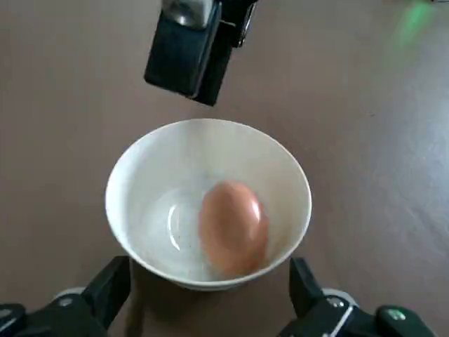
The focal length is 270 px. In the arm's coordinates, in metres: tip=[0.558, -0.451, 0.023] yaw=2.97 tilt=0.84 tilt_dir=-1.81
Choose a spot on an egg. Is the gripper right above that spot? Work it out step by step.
Egg: at (232, 228)
Going straight down, the gripper lands at: (211, 266)
Gap right in the picture ≈ 0.012 m
Gap up in the picture ≈ 0.018 m
Picture right, in the arm's axes = (cos(yaw), sin(yaw)) = (cos(2.97), sin(2.97)) = (-0.985, 0.171)
Picture up, in the arm's axes = (-sin(yaw), cos(yaw)) = (-0.171, -0.985)
Move = gap right · picture right + gap up · picture up = 0.012 · (-0.985, 0.171) + 0.018 · (-0.171, -0.985) = (-0.015, -0.016) m
Goal = tip + move = (0.558, -0.451) + (-0.015, -0.016) = (0.543, -0.467) m
Distance to move = √((-0.015)² + (-0.016)²) = 0.022 m
Lined up (within 0.02 m)? 0.022 ≥ 0.02, so no
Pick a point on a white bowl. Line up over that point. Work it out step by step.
White bowl: at (151, 203)
Going straight down, the gripper lands at: (211, 266)
Gap right in the picture ≈ -0.041 m
Gap up in the picture ≈ 0.035 m
Picture right, in the arm's axes = (cos(yaw), sin(yaw)) = (cos(2.97), sin(2.97)) = (-0.985, 0.171)
Picture up, in the arm's axes = (-sin(yaw), cos(yaw)) = (-0.171, -0.985)
Move = gap right · picture right + gap up · picture up = -0.041 · (-0.985, 0.171) + 0.035 · (-0.171, -0.985) = (0.034, -0.041) m
Goal = tip + move = (0.558, -0.451) + (0.034, -0.041) = (0.592, -0.492) m
Distance to move = √(0.034² + (-0.041)²) = 0.053 m
Lined up to begin with (within 0.02 m)? 0.053 ≥ 0.02, so no
